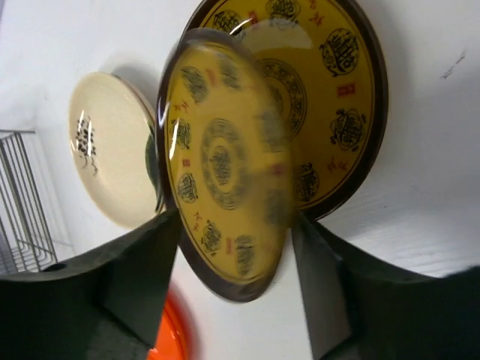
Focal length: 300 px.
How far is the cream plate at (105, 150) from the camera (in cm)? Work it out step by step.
True size ~ 15.6 cm
Edge pixels: (105, 73), (122, 226)
Size in pixels = sqrt((122 - 105)**2 + (226 - 73)**2) = 154 px
Depth = focal length * true size / size in pixels = 300 * 15.6 / 154 = 30.4 cm
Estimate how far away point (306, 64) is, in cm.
16.3
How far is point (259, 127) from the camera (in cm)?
13.7
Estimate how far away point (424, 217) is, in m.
0.150
